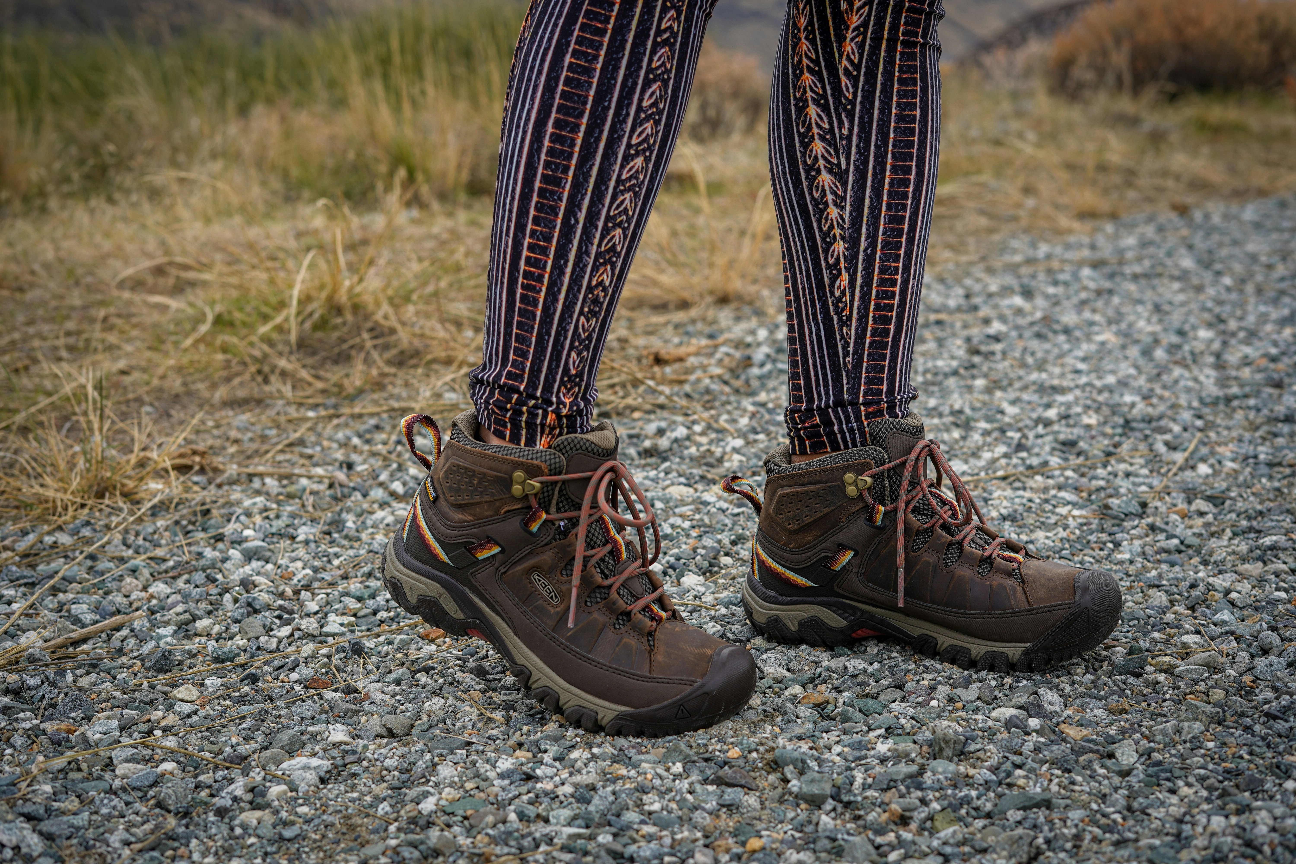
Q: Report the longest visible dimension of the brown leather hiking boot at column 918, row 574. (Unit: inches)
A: I'd guess 11.7 in.
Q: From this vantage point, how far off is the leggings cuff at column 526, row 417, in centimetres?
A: 83.2 cm or so.
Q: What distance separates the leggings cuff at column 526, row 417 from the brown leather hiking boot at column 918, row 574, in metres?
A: Around 0.305 m.
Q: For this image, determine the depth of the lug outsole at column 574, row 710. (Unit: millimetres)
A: 839 mm from the camera.
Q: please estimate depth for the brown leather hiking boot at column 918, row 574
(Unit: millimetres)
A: Approximately 909 mm.
